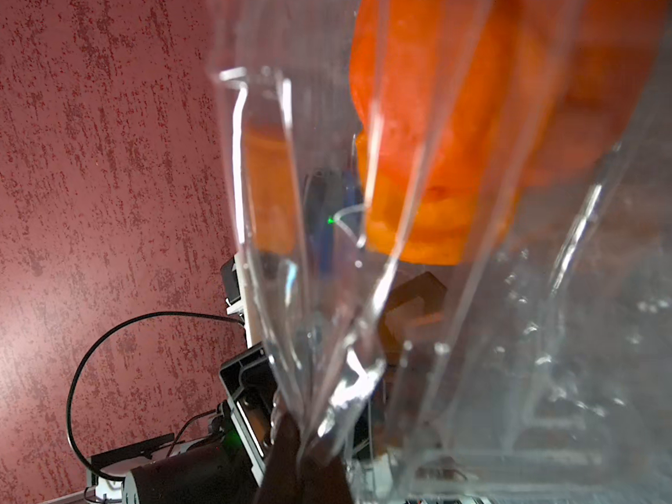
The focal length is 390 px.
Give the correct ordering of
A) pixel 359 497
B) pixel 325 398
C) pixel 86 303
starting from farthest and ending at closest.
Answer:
pixel 86 303, pixel 359 497, pixel 325 398

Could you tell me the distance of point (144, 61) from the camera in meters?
0.54

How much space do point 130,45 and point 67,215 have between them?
0.26 metres

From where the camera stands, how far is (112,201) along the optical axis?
0.57 meters

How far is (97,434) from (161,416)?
0.338 ft

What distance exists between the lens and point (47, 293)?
0.57 metres

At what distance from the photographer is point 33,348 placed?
57.6cm

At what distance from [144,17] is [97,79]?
0.11 m

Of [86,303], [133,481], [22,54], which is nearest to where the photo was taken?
[133,481]

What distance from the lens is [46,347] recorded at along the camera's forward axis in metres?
0.58

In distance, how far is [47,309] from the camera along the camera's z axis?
22.47 inches

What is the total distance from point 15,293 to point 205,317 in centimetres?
28.3

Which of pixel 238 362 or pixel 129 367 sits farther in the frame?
pixel 129 367

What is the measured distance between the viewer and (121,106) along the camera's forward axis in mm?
544

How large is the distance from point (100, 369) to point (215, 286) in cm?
21.9

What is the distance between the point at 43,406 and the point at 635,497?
0.73 meters

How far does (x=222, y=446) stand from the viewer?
0.872 feet

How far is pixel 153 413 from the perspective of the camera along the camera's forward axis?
66.2 cm

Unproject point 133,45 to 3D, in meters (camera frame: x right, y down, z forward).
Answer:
(-0.302, -0.288, 0.532)

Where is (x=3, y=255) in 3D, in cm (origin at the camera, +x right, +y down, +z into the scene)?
(-49.2, 0.6, 53.5)

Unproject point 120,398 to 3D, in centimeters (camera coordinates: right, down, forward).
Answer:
(-35.9, 22.4, 63.8)

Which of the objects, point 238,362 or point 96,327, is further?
point 96,327
